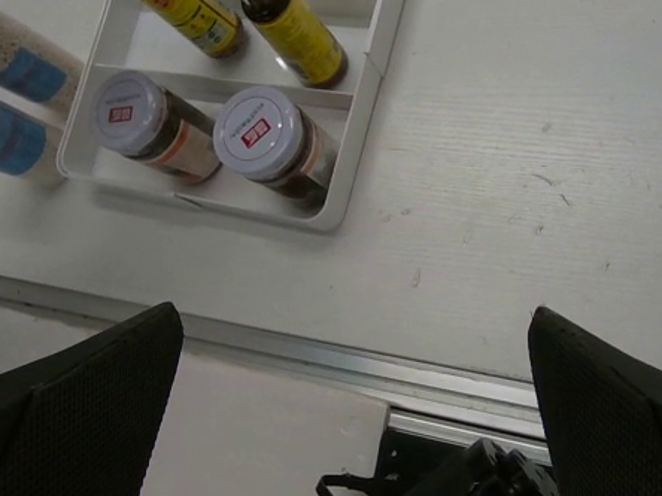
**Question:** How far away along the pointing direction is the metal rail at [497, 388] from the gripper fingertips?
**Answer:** About 10.1 cm along the axis.

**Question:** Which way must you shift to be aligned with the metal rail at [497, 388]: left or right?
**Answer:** From what I can see, right.

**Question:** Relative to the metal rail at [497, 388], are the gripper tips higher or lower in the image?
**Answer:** In the image, the gripper tips appear higher than the metal rail at [497, 388].

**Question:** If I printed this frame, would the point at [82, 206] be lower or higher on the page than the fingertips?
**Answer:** In the frame, the point at [82, 206] appears higher than the fingertips.

